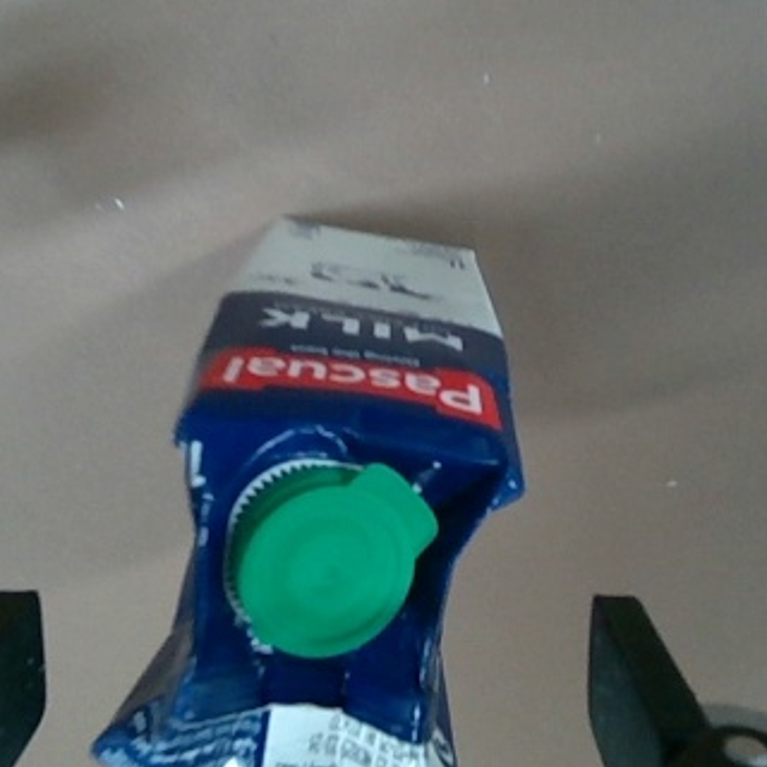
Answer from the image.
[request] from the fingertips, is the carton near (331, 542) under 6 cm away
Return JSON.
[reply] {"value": true}
